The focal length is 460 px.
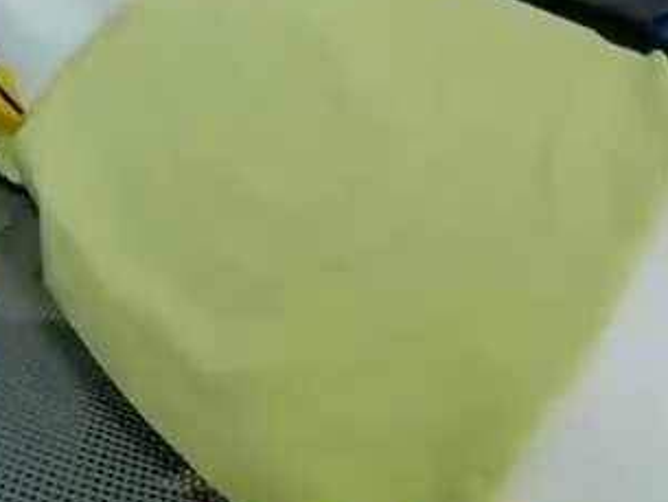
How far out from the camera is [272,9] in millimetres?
217

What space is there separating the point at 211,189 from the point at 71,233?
7.8 cm

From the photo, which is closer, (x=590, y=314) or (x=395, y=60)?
(x=590, y=314)

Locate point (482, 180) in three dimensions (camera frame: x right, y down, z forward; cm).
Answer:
(4.6, -2.3, 14.0)

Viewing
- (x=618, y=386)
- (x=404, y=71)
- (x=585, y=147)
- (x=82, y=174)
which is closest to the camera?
(x=618, y=386)

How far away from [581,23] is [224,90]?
6.34 inches

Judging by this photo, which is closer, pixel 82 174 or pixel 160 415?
pixel 160 415

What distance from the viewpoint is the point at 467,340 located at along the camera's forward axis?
0.403ft

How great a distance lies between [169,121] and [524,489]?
0.656 feet

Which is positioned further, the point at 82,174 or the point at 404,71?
the point at 82,174

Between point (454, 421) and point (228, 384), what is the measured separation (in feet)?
0.23

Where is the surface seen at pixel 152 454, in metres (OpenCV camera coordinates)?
(-0.069, 0.068, 0.147)

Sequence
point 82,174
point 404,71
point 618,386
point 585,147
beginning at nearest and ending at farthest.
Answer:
point 618,386, point 585,147, point 404,71, point 82,174

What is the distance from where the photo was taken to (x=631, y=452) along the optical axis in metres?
0.10

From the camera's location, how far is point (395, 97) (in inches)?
6.48

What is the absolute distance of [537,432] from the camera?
0.11 metres

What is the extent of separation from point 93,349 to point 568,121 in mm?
197

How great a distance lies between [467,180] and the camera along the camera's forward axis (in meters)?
0.14

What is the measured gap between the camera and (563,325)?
4.62 inches

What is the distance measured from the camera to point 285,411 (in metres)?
0.13

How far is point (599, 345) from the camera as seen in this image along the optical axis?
113 mm

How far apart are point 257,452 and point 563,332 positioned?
97mm

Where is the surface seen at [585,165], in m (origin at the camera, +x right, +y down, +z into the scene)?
(0.080, -0.031, 0.134)
